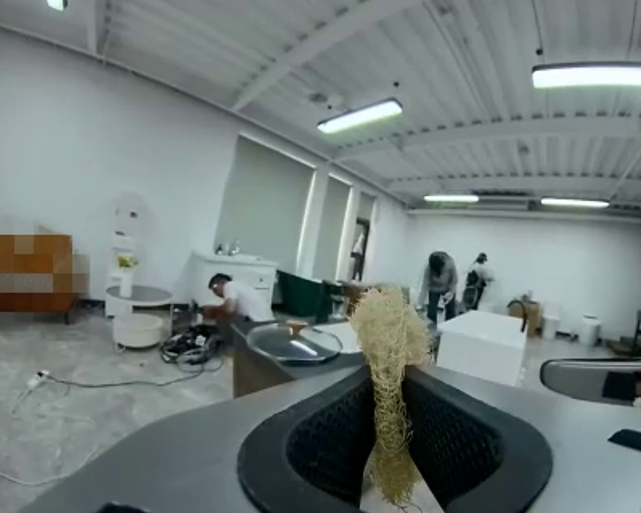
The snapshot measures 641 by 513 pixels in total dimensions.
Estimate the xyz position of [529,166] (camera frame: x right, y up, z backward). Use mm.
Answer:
(3213, 1456, -2787)

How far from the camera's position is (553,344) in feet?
9.617

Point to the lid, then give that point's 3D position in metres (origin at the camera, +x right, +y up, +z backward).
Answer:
[283, 343], at (-0.121, -0.269, -0.760)

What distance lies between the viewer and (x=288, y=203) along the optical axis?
4178 millimetres

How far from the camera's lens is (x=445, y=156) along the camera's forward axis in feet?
11.229

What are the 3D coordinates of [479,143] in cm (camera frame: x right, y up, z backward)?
(216.9, 162.3, -274.7)

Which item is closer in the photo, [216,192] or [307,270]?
[216,192]

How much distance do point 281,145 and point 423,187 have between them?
114.37 inches

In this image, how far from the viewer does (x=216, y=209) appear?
3.385m

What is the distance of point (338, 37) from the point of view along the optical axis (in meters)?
1.543

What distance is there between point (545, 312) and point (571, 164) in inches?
120.70

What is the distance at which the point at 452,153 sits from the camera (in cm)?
325.4

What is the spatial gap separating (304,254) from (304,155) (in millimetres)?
1773

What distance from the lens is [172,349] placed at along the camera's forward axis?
76.48 inches

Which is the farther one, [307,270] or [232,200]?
[307,270]

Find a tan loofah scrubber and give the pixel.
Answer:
[384, 393]

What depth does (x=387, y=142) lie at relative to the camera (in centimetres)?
335.9

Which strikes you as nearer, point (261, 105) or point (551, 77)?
point (551, 77)

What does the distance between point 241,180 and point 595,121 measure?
4544 millimetres
